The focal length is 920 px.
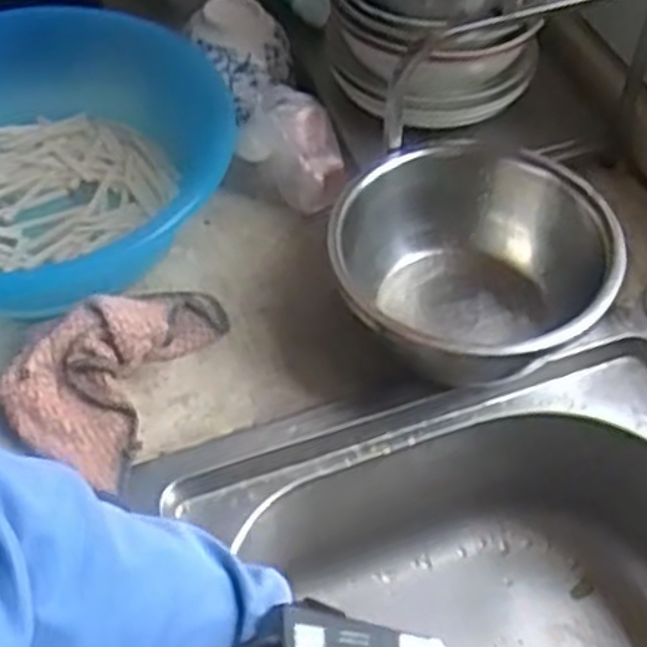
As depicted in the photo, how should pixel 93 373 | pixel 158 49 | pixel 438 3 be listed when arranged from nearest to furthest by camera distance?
pixel 93 373
pixel 438 3
pixel 158 49

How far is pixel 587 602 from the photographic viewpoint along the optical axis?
0.760 meters

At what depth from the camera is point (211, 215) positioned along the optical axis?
77.5 cm

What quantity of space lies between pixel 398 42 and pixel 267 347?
0.261 metres

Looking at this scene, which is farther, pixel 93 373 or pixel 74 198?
pixel 74 198

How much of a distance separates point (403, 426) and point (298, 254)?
0.567ft

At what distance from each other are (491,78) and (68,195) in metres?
0.361

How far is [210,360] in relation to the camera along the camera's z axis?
0.681 m

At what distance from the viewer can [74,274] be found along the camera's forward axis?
2.047 ft

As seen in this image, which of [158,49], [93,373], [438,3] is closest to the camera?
[93,373]

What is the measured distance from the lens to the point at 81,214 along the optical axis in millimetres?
741

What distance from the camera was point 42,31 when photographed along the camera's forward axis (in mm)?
786

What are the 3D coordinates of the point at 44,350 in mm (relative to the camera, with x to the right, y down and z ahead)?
(-194, 19, 644)

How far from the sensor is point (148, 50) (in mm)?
795

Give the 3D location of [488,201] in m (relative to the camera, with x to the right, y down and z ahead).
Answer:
(0.125, -0.093, 0.701)

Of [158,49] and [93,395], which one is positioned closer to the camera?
[93,395]

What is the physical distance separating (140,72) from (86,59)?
4.7cm

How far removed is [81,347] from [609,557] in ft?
1.470

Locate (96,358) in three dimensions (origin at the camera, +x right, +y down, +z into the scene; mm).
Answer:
(-157, 25, 639)

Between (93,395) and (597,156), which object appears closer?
(93,395)

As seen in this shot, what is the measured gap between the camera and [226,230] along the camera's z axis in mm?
764

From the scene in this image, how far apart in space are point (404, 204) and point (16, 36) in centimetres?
36.6

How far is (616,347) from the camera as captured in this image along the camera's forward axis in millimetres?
690
